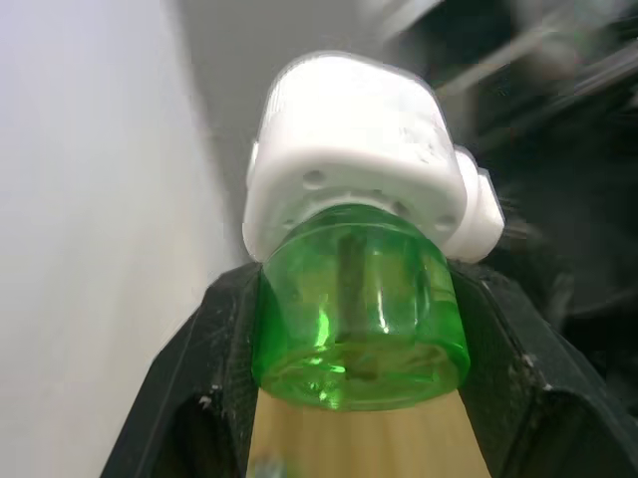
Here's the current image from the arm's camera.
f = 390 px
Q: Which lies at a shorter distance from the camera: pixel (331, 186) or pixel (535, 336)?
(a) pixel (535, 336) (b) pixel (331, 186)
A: (a) pixel (535, 336)
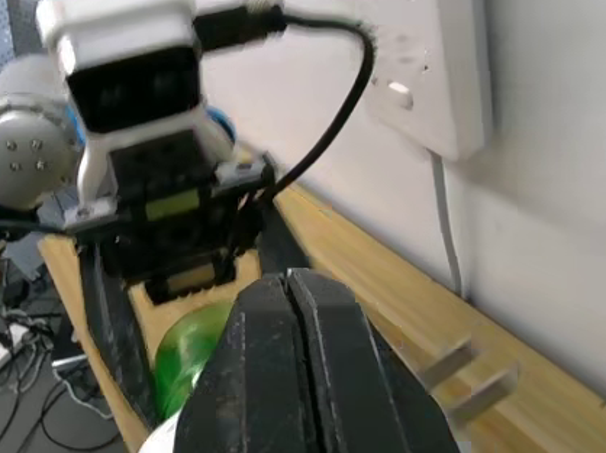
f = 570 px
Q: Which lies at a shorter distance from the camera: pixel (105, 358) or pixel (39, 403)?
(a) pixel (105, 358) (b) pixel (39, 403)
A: (a) pixel (105, 358)
